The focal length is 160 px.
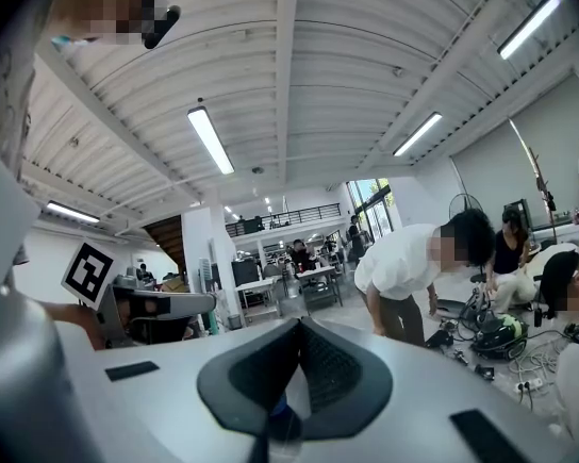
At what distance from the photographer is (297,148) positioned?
2.703m

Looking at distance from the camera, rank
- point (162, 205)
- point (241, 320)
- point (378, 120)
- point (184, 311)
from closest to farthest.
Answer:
point (184, 311)
point (378, 120)
point (241, 320)
point (162, 205)

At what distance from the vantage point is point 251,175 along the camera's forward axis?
324.3cm

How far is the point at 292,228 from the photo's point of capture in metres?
4.230

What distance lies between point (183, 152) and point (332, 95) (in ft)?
7.379

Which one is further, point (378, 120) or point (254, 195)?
point (254, 195)

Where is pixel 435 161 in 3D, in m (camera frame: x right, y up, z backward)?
(3.566, 1.816, -2.909)

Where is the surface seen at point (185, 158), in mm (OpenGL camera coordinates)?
(-1662, 1174, -2257)

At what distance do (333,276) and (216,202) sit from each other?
2946 millimetres

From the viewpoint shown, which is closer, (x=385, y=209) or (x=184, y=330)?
(x=184, y=330)

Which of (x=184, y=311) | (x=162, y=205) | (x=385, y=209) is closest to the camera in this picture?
(x=184, y=311)

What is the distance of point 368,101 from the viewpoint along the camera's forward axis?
1771mm

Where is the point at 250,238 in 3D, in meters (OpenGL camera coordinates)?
(-1.037, -0.194, -4.253)

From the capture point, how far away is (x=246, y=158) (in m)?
2.691

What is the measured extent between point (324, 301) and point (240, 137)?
327.9cm

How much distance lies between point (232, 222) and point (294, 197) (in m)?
1.838

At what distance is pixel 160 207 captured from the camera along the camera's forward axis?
3.205 metres

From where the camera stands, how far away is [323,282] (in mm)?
3287

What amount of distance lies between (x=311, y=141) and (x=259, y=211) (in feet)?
7.732

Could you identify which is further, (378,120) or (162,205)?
(162,205)

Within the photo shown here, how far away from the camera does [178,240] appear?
4.271 meters

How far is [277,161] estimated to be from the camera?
8.996ft

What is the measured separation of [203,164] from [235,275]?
7.510 ft
